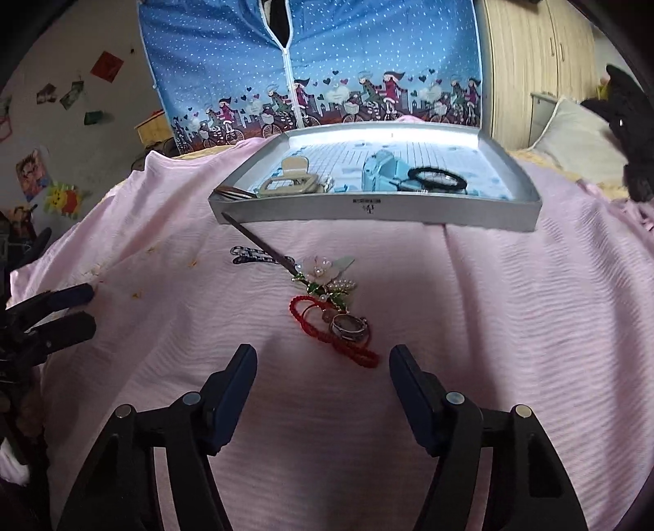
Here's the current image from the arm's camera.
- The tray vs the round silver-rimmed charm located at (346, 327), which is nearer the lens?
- the round silver-rimmed charm
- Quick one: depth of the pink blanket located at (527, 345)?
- 103 millimeters
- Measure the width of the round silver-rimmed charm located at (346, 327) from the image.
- 22 millimeters
